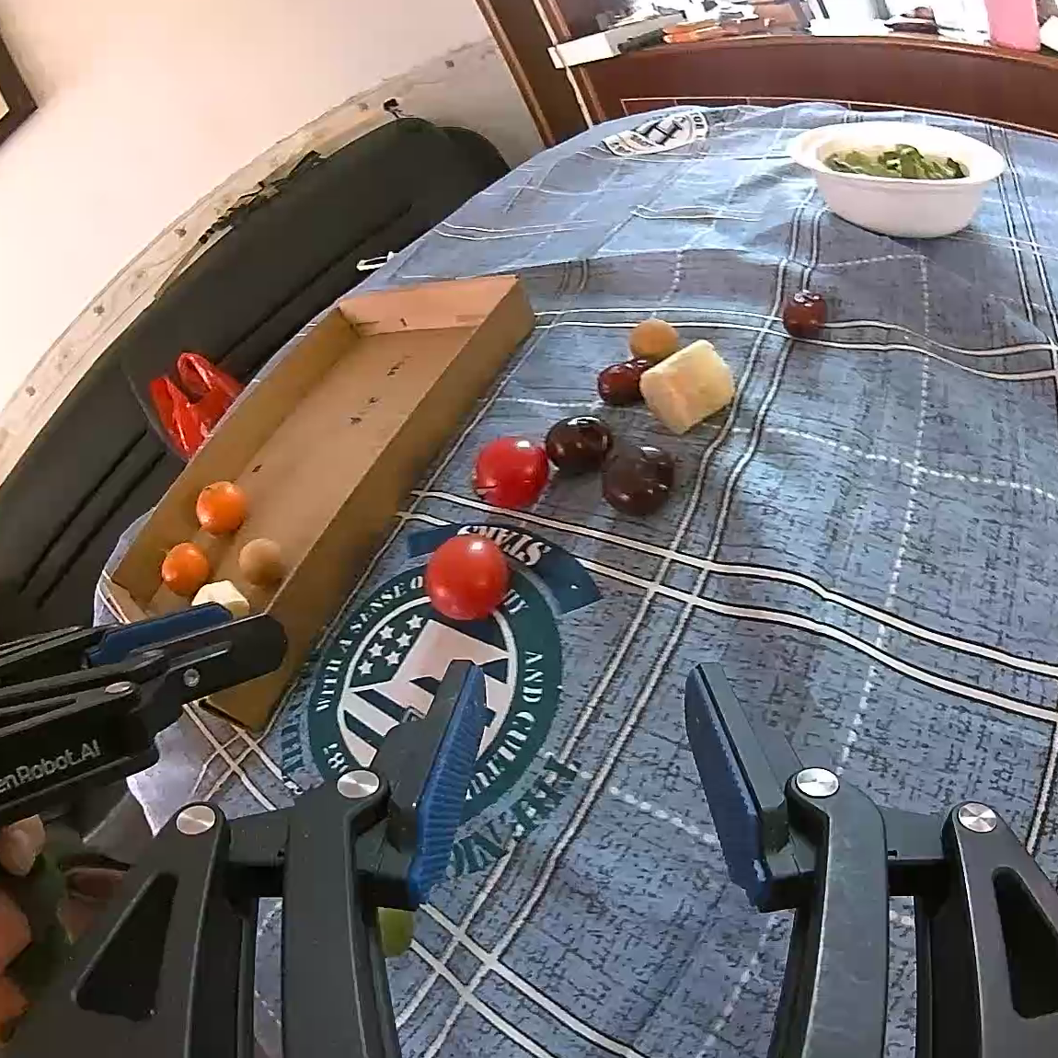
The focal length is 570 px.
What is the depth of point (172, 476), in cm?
104.3
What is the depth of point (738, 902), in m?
0.128
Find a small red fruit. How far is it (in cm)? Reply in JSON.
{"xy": [469, 576], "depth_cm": 21.1}
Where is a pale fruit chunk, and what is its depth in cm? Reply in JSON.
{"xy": [684, 388], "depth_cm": 23.4}
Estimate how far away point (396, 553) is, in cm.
26.4
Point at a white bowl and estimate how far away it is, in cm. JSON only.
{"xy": [888, 206], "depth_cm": 26.2}
